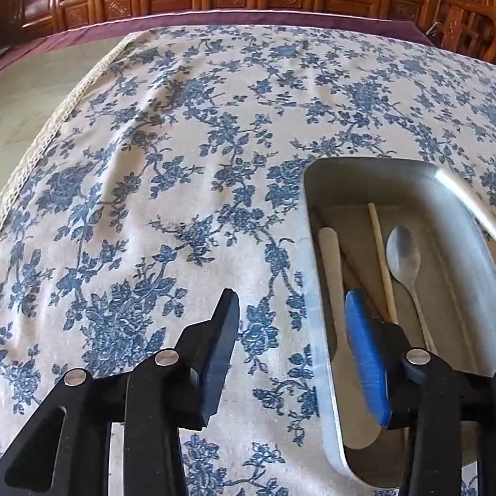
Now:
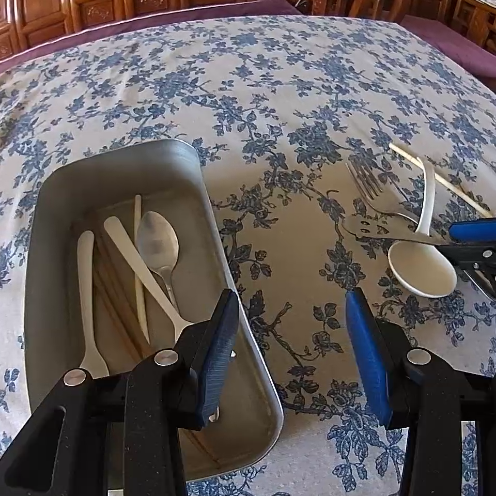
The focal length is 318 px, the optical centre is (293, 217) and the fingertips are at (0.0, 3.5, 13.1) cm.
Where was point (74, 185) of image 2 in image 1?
[326, 179]
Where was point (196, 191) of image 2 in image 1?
[429, 214]
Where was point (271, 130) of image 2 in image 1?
[466, 169]
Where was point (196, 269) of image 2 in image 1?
[433, 287]
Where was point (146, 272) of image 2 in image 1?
[390, 280]
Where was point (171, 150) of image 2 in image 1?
[422, 172]
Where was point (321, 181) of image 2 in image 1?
out of view
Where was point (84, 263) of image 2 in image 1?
[331, 259]
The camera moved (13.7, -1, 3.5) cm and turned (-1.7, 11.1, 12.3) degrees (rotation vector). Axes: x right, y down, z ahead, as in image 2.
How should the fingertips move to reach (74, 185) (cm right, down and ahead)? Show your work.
Same point in image 1: (326, 179)
Lens distortion: too large to triangulate
Estimated depth ≈ 19.8 cm
Right of the camera ≈ -16.6 cm
Down from the camera ≈ -2.5 cm
From the fingertips = (right, down, depth) - fingertips = (-16.6, -2.5, 19.8) - (0.0, 3.5, 13.1) = (-16.6, -6.0, 6.7) cm
Would closing now pinch that exact spot? no
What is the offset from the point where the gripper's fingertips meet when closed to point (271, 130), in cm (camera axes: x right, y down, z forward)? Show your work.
Same point in image 1: (466, 169)
Lens distortion: too large to triangulate
Estimated depth ≈ 31.6 cm
Right of the camera ≈ -2.3 cm
Down from the camera ≈ -8.9 cm
From the fingertips = (right, down, depth) - fingertips = (-2.3, -8.9, 31.6) - (0.0, 3.5, 13.1) = (-2.3, -12.4, 18.5) cm
Would closing now pinch that exact spot? no
